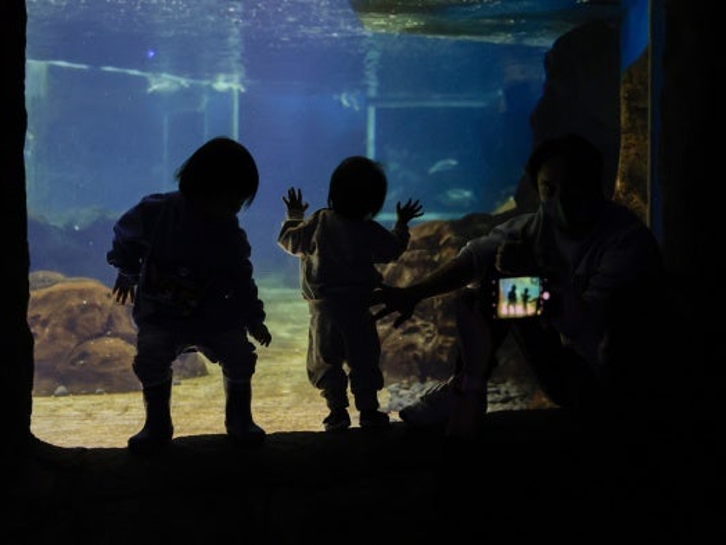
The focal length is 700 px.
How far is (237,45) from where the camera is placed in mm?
28352

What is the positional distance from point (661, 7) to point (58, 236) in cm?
2445

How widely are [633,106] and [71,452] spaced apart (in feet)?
21.8

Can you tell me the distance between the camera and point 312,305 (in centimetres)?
394

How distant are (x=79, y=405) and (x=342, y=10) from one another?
1513 cm

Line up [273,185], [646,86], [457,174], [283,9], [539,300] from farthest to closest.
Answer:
[273,185], [457,174], [283,9], [646,86], [539,300]

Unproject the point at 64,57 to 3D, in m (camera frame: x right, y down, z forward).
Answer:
(-15.37, -11.06, 36.13)

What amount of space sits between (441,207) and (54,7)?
19.9m

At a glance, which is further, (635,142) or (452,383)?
(635,142)

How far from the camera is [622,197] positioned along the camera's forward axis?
25.2 ft

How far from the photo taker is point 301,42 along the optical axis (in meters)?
27.7

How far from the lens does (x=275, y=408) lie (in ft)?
29.9

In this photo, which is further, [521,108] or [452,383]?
[521,108]

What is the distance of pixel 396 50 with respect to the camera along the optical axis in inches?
1102

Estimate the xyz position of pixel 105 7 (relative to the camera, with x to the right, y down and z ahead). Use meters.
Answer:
(-8.09, -8.33, 22.09)

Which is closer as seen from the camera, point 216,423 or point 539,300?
point 539,300

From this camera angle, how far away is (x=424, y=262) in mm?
11328

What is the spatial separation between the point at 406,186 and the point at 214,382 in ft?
109

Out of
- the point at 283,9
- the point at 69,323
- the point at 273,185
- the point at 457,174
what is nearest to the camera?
the point at 69,323

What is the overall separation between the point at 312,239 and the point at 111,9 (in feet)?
70.5

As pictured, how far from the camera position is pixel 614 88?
36.2 feet

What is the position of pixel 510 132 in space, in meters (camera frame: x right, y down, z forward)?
(4.87, -4.62, 23.29)

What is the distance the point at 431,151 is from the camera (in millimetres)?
44442
